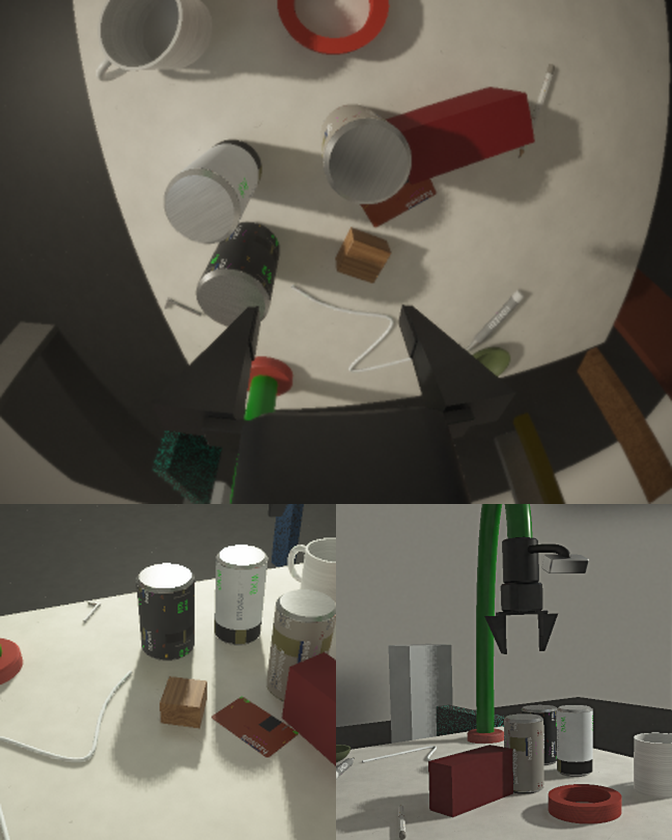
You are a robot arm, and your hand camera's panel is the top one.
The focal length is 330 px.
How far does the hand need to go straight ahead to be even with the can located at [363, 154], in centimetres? 10.2 centimetres along the approach axis.
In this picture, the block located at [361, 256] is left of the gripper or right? Right, that's it.
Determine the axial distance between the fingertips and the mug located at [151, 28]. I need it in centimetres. 22.4 centimetres more.
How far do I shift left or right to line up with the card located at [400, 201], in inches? 3.8 inches to the right.
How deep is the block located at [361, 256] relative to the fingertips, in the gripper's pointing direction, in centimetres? 19.3 centimetres more.
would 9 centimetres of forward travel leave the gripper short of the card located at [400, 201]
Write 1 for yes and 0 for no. 1
